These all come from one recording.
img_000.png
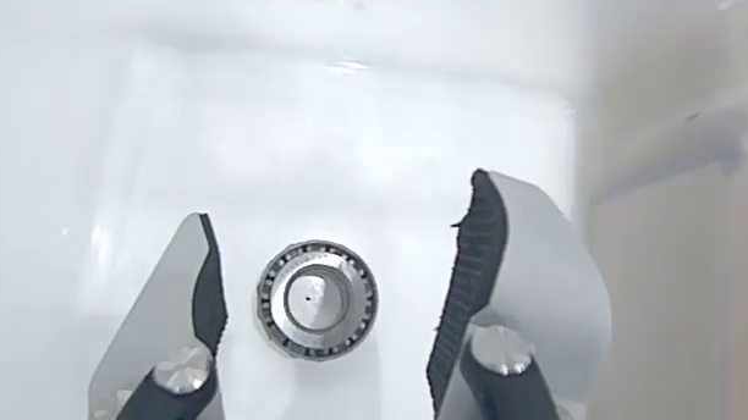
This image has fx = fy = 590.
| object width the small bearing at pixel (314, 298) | 3.7 centimeters. |
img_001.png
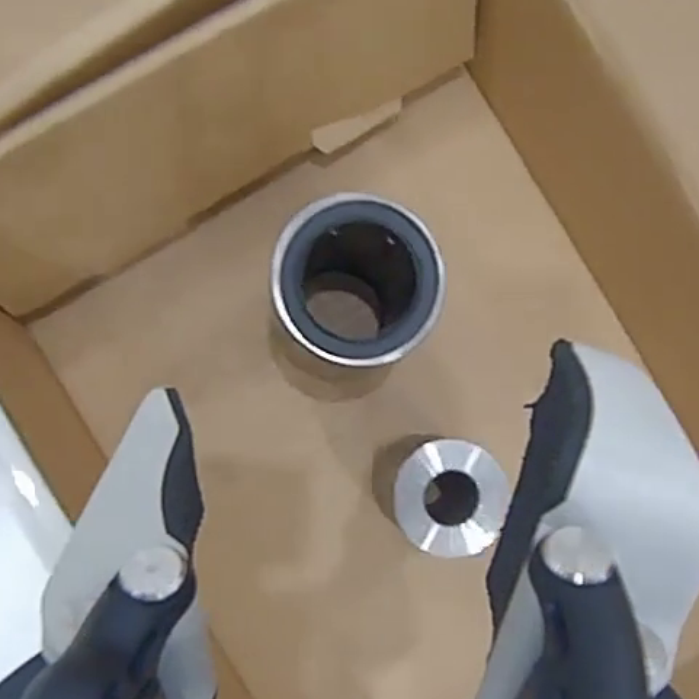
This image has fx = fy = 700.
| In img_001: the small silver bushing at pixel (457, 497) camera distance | 22.2 centimeters. |
